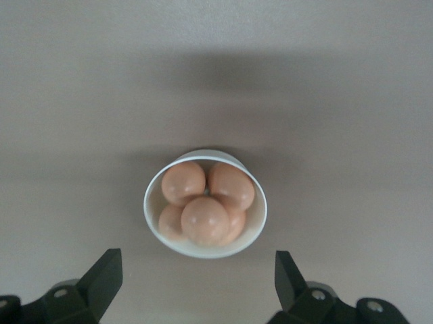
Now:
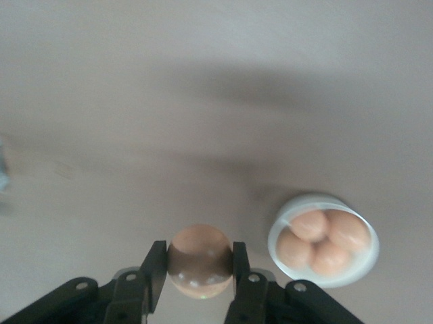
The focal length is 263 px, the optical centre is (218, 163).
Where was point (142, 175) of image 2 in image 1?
out of view
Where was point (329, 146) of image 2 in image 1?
[197, 88]
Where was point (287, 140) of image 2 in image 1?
[147, 89]
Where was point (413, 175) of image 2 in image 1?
[301, 111]
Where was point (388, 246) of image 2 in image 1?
[294, 199]
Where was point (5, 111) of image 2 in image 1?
out of view
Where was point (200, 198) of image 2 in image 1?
[70, 177]
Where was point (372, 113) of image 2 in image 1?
[235, 39]
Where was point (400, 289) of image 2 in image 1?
[318, 245]
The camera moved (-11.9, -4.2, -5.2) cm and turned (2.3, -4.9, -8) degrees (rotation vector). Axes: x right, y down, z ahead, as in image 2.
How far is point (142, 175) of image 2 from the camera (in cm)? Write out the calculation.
Same point in image 1: out of view, so can't triangulate
Depth by eye ≈ 36.1 cm
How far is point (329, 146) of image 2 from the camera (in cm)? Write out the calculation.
Same point in image 1: (197, 88)
Lens distortion: small
With the camera's turn undone = (197, 88) rotated by (-2.3, 4.9, 8) degrees = (229, 99)
Shift in x = 229 - 329 = -100 px
Pixels from centre = 229 - 218 = 11 px
Depth = (focal length · move right - pixels from centre · move ahead) / shift = (263 · (-11.9) - 11 · (-5.2)) / (-100) = (-3129.7 - (-57.2)) / (-100) = -3072.5 / (-100) = 30.7 cm
